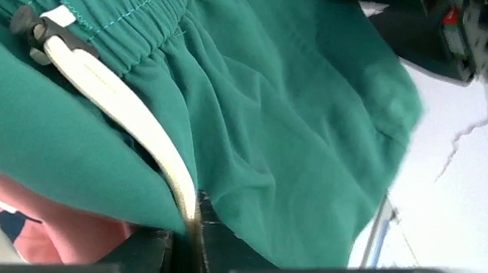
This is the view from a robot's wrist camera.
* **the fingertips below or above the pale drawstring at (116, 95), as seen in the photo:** below
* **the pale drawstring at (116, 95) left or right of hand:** left
